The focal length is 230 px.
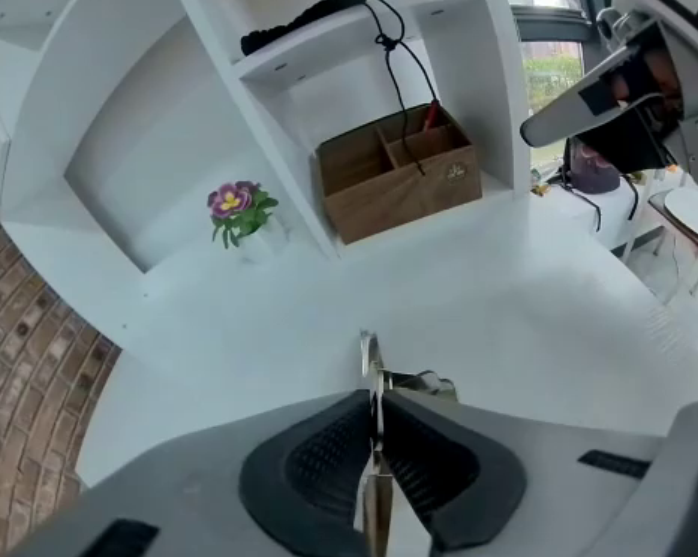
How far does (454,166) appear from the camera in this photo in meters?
0.228

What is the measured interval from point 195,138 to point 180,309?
399 millimetres

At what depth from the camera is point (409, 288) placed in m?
0.216

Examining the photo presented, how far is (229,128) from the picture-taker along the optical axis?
0.447m

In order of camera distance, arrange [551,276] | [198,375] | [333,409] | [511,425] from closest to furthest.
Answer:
[511,425]
[333,409]
[551,276]
[198,375]

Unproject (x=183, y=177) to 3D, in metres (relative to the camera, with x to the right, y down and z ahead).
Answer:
(-0.435, -0.261, 0.501)

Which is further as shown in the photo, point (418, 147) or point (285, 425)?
point (418, 147)

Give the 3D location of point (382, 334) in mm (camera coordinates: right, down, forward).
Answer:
(29, 49, 192)

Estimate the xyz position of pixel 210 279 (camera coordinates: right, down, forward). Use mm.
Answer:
(-294, 1, 448)

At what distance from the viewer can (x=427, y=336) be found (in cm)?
17.2

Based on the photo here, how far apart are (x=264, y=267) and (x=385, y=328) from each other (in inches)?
10.16

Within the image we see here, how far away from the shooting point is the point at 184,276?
0.538 m

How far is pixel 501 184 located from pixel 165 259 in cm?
85.1

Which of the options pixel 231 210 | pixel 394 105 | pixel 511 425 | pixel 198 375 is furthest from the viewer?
pixel 394 105

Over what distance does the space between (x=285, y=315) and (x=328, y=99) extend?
0.461 m

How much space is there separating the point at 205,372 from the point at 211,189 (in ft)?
1.590

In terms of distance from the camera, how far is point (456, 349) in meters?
0.155

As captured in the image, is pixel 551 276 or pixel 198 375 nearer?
pixel 551 276

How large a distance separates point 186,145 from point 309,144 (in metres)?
0.368

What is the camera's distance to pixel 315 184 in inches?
12.07

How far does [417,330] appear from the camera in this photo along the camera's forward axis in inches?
7.10

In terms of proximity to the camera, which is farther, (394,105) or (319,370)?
(394,105)

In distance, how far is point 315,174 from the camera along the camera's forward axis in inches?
12.53
